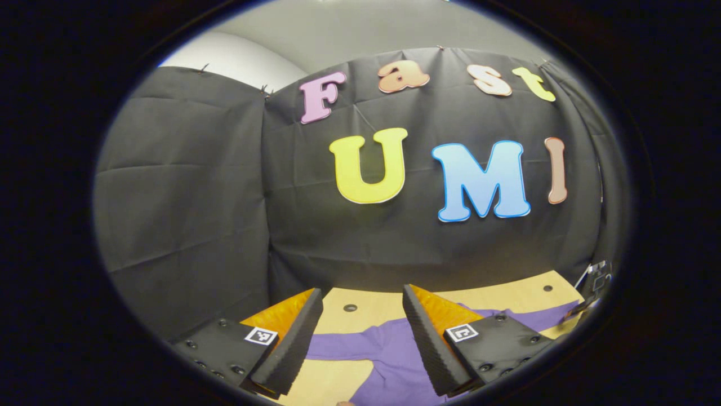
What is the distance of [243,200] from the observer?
0.868 metres

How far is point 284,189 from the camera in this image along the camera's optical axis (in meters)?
0.936

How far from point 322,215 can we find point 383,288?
1.572ft

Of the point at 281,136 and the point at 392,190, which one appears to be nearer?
the point at 392,190

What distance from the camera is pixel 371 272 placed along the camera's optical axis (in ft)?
2.445

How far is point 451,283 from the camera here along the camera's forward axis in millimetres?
652

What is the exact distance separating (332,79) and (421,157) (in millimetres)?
769

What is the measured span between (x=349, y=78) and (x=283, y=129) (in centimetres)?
52.3

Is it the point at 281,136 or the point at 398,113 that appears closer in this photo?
the point at 398,113

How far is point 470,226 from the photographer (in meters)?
0.616

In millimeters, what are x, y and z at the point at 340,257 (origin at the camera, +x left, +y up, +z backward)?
(95, -261, -790)

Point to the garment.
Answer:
(394, 361)

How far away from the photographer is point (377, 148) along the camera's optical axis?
73.1 centimetres

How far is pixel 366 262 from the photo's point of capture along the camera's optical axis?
0.746m

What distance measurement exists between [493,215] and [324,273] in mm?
826

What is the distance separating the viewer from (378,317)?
0.572 meters

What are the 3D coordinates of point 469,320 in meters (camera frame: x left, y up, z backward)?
(-0.065, -0.077, -0.073)
